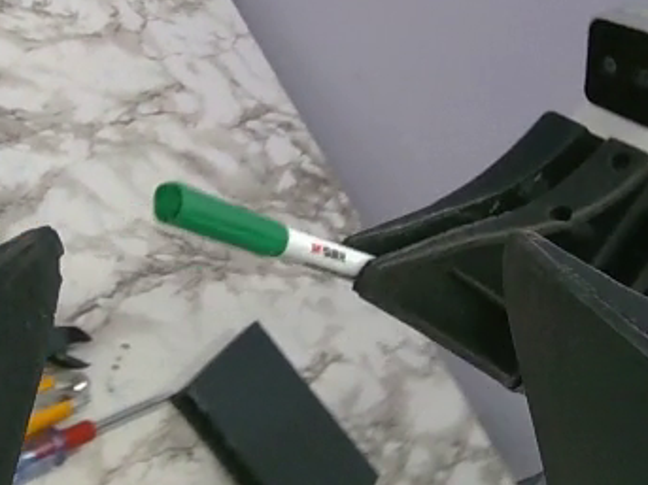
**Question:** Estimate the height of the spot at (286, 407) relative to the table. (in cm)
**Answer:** It's 2.4 cm up.

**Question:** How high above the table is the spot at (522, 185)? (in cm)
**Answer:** It's 33.1 cm up.

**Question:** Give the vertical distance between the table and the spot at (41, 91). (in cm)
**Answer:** It's 0.0 cm up.

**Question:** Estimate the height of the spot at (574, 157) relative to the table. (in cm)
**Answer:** Its height is 34.9 cm.

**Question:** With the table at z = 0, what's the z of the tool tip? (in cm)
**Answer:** I'd estimate 33.7 cm.

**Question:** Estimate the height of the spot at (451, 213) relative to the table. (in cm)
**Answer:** It's 31.2 cm up.

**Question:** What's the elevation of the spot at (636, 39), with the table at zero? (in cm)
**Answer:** Its height is 39.2 cm.

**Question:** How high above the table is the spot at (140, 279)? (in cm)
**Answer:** Its height is 0.0 cm.

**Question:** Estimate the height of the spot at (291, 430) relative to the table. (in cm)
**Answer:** It's 2.4 cm up.

